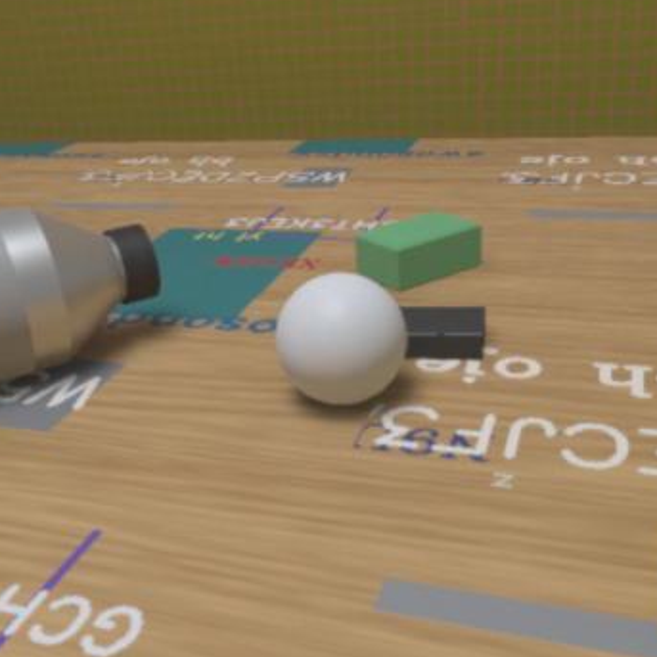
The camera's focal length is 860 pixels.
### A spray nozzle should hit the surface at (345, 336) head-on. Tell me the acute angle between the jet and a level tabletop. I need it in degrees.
26

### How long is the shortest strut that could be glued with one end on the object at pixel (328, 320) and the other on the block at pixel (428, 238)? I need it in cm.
7.2

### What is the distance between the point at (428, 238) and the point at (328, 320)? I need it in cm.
12.5

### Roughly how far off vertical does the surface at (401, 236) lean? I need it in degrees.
89

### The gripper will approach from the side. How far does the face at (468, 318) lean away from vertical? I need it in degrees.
90

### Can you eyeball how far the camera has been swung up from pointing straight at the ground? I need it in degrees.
66

